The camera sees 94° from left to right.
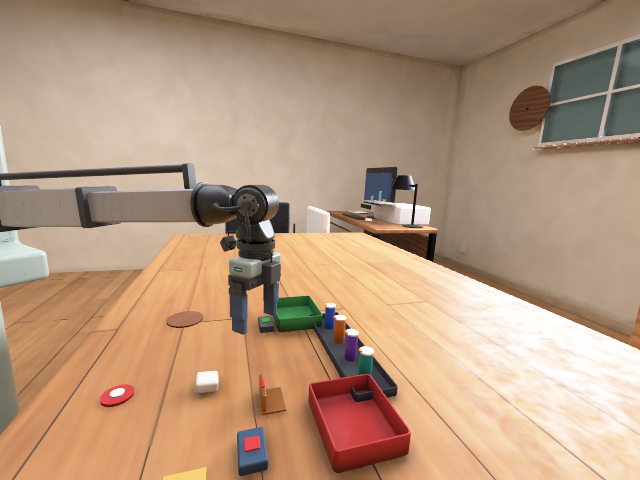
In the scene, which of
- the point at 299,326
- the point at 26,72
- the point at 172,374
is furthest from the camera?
the point at 26,72

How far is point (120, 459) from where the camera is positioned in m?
0.379

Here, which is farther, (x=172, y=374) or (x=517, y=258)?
(x=517, y=258)

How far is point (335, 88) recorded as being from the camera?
12.153 feet

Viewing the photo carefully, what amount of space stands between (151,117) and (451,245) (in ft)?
13.724

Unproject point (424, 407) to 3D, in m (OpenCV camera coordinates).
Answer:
(0.172, 0.275, 0.491)

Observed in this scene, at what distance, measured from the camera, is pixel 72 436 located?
1.339ft

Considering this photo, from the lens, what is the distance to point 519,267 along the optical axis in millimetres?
3394

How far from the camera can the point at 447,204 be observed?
14.713 ft

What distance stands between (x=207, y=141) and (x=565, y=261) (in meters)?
3.955

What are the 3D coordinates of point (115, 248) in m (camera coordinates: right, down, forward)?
(-2.296, 0.095, 3.353)

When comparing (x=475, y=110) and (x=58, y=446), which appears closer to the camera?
(x=58, y=446)

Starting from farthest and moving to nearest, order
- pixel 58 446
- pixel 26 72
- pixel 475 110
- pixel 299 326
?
pixel 475 110 > pixel 26 72 > pixel 299 326 > pixel 58 446

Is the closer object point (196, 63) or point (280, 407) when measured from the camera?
point (280, 407)

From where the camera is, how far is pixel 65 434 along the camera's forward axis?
1.347 feet

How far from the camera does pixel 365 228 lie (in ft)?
8.573

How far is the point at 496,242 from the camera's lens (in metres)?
3.679

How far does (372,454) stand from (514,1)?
12.160 ft

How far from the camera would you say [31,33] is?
278.7 cm

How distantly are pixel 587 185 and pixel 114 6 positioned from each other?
4.815 m

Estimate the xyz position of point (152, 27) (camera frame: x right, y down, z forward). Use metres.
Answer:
(-1.708, -2.167, 3.045)

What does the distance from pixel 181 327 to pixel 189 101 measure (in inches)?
129.25

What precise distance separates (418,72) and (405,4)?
1304 mm
